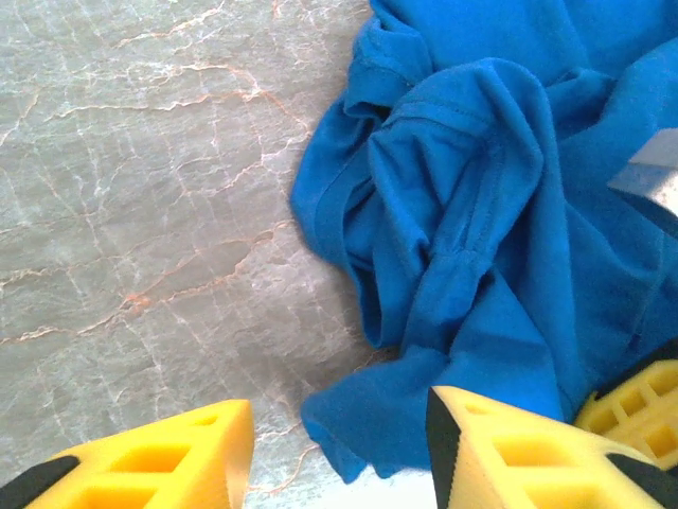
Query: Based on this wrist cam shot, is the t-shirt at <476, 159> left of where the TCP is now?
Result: nope
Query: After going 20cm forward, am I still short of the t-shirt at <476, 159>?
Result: nope
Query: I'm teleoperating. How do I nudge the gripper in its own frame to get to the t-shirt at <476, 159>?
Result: 5.8cm right, 3.1cm up, 11.0cm forward
